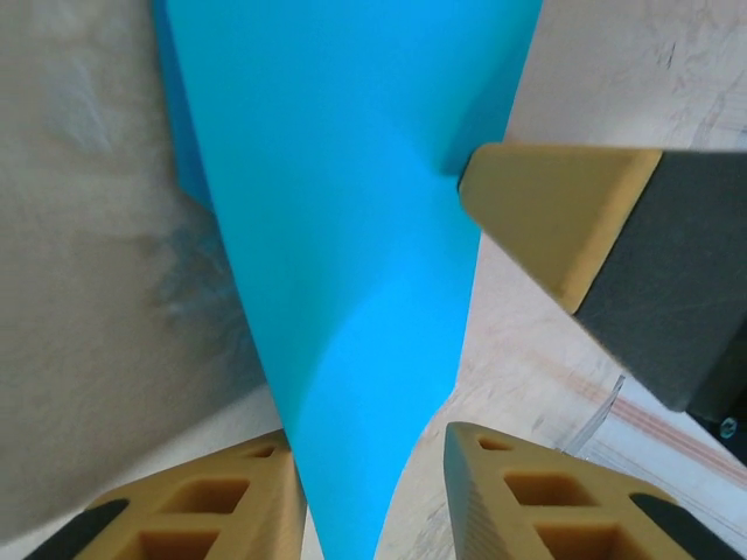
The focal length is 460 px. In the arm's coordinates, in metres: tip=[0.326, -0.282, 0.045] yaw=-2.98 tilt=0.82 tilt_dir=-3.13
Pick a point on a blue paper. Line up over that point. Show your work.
Blue paper: at (339, 113)
Where the gripper would land: (304, 388)
Offset right in the picture ≈ 0.017 m
Offset up in the picture ≈ 0.058 m
Picture right, in the arm's axes = (cos(yaw), sin(yaw)) = (cos(-2.98), sin(-2.98)) = (-0.987, -0.161)
Picture up, in the arm's axes = (-sin(yaw), cos(yaw)) = (0.161, -0.987)
Move = offset right × picture right + offset up × picture up = 0.017 × (-0.987, -0.161) + 0.058 × (0.161, -0.987) = (-0.007, -0.060) m
Target = tip + move = (0.326, -0.282) + (-0.007, -0.060) = (0.319, -0.342) m
Distance to move = √((-0.007)² + (-0.060)²) = 0.060 m
Lined up already (within 0.02 m)? 0.060 ≥ 0.02, so no
